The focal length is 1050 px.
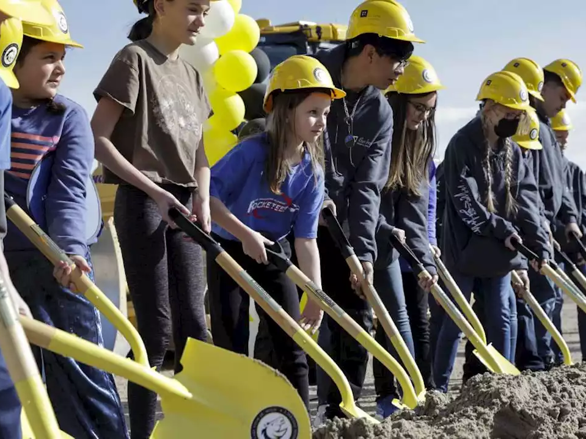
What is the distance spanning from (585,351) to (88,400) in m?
5.41

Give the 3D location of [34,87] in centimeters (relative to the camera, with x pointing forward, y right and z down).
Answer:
(372, -92, -47)

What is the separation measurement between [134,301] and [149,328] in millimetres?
141

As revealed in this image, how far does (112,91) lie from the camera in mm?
4245

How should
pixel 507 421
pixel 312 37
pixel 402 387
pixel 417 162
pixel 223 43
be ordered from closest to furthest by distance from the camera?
1. pixel 507 421
2. pixel 402 387
3. pixel 417 162
4. pixel 223 43
5. pixel 312 37

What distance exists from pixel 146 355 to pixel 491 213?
354 centimetres

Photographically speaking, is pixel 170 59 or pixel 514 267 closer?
pixel 170 59

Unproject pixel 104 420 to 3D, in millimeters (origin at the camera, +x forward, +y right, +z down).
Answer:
(3671, -663, 706)

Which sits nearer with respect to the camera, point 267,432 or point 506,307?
point 267,432

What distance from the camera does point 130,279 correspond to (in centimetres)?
421

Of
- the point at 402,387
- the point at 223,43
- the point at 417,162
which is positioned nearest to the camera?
the point at 402,387

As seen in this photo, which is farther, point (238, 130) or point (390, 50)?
point (238, 130)

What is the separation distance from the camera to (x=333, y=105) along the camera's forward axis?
5.48 meters

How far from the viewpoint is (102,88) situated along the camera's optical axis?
14.0 ft

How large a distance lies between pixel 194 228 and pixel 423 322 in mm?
2517

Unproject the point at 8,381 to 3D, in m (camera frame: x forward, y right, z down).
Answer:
(2.81, -0.77, 0.44)

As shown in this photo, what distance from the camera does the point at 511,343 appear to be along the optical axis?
22.2 feet

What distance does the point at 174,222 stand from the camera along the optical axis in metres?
4.17

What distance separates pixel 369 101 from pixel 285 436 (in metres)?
2.54

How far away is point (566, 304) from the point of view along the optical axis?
14313 mm

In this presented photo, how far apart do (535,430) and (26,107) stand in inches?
91.3

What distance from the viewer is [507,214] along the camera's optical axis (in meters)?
6.96

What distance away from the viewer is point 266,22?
32.1 feet
